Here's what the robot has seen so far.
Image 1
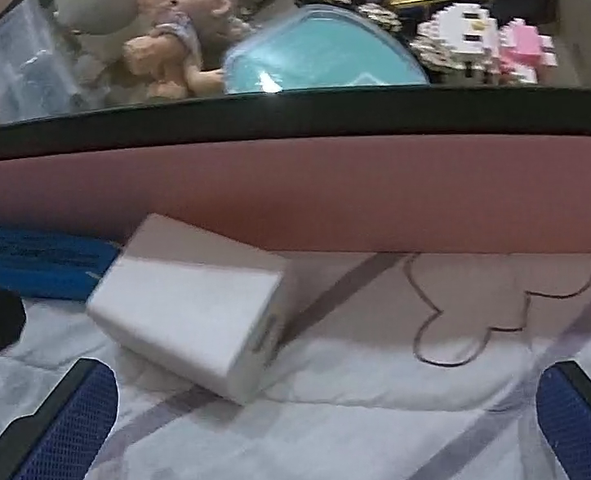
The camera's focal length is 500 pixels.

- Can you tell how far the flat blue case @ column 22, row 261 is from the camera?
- It's roughly 16.6 centimetres from the lens.
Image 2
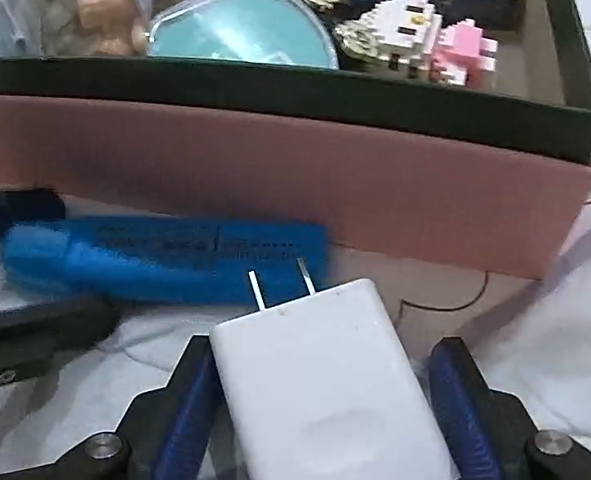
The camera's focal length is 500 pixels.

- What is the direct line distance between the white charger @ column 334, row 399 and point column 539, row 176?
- Estimated: 6.5 centimetres.
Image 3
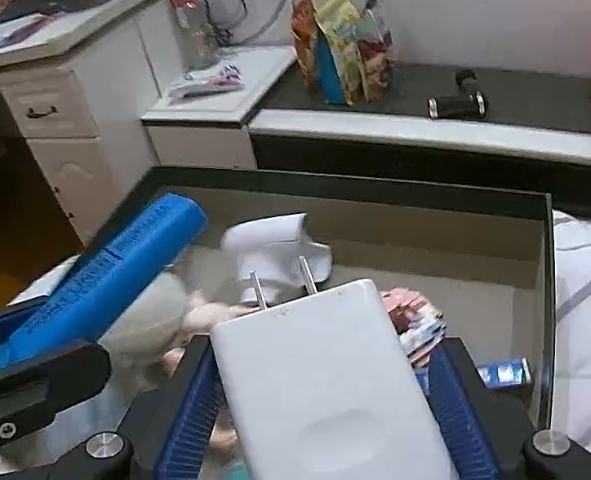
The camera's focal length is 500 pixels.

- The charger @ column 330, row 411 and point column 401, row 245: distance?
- I'd say 23.5 centimetres.
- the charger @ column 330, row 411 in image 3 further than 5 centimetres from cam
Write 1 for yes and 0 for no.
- 1
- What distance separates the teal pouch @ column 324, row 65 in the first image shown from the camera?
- That's 14.8 centimetres.
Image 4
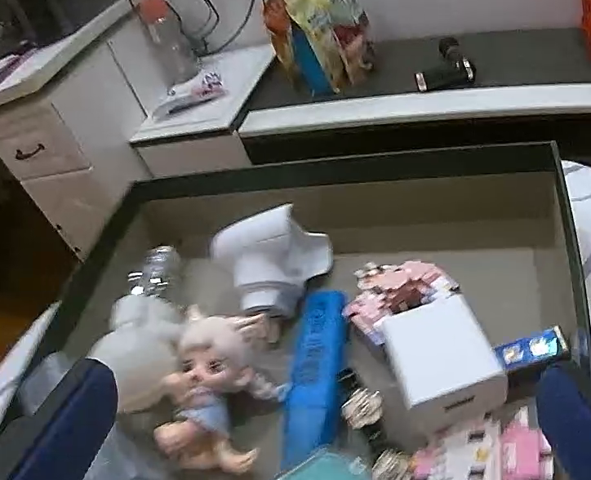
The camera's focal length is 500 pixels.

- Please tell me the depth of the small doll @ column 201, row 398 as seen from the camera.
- Around 22.3 centimetres.
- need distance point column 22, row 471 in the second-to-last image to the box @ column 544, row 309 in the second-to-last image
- That's roughly 23.0 centimetres.
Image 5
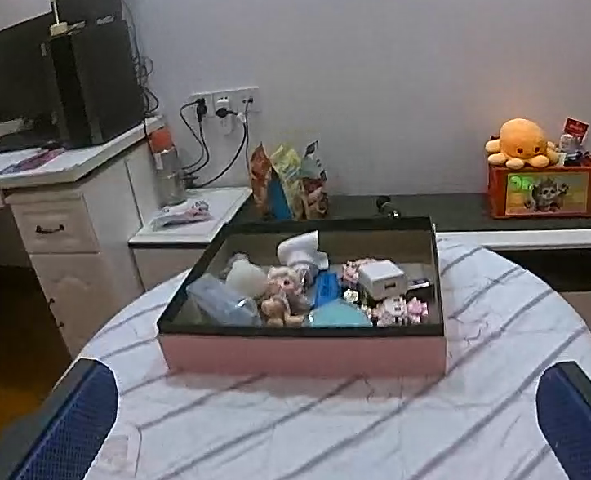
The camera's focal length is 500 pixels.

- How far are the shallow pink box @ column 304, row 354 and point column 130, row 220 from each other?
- ~119.3 centimetres
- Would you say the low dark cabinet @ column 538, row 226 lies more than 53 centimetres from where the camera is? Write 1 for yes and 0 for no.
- 1
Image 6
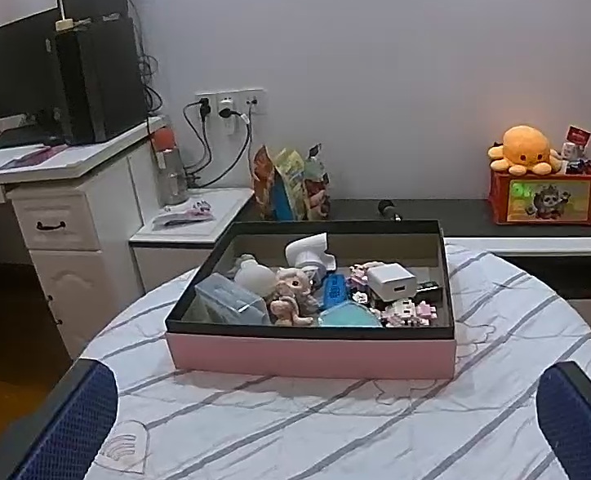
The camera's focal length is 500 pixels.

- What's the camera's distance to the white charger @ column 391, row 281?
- Maybe 51.2 centimetres.
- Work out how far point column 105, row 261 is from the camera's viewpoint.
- Somewhere near 138.6 centimetres.
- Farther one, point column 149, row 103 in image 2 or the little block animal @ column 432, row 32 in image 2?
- The little block animal @ column 432, row 32 in image 2.
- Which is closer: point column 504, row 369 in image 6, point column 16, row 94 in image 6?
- Pretty sure it's point column 504, row 369 in image 6.
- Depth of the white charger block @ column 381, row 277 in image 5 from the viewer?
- About 51.4 centimetres.
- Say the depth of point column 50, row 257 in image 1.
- Point column 50, row 257 in image 1 sits about 16.4 centimetres away.
